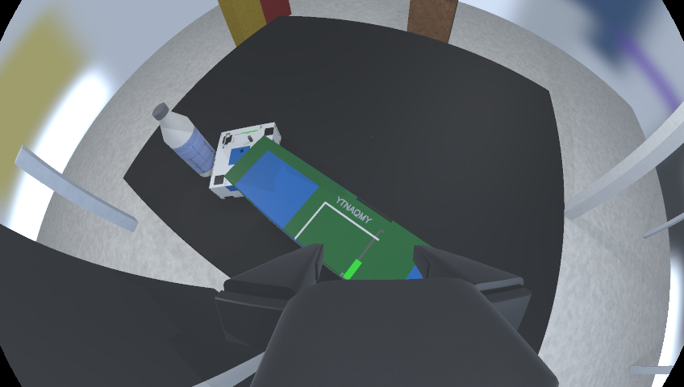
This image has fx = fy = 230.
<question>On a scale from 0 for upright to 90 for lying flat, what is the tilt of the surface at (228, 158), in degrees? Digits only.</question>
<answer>90</answer>
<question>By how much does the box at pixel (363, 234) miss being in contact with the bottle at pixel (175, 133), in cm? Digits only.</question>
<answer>18.1</answer>
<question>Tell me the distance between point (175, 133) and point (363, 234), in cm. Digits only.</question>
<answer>35.6</answer>
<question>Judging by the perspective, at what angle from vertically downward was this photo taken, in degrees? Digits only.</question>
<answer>25</answer>
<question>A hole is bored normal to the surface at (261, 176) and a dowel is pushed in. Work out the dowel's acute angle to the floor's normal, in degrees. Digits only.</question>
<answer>0</answer>
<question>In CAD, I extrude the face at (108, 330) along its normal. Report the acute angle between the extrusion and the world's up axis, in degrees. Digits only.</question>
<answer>90</answer>
